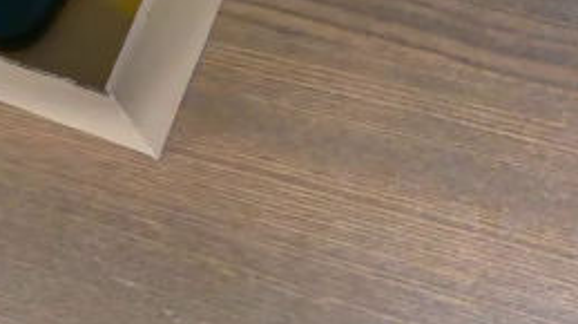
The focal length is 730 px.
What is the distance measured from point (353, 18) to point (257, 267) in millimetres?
123

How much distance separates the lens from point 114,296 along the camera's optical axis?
31.8cm

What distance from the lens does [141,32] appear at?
0.23 metres

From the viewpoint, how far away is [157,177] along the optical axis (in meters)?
0.33

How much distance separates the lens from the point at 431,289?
0.32m

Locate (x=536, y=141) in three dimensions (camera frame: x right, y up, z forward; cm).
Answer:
(10.5, 0.9, 33.6)

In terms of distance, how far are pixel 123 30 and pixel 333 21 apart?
99 millimetres

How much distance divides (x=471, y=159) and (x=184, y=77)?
131mm

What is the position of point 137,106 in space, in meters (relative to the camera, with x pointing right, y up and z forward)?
(-0.057, 0.021, 0.264)

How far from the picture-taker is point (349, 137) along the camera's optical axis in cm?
33.4

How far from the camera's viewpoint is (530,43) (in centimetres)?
34.4

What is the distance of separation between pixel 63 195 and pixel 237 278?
0.291ft

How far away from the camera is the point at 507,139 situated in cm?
33.6

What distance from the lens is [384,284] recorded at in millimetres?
323

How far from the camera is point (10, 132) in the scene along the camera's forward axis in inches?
13.00

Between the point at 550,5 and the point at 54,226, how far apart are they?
0.807 feet

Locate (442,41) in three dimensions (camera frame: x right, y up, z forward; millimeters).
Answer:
(68, 55, 344)

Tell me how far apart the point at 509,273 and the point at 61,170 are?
0.661ft
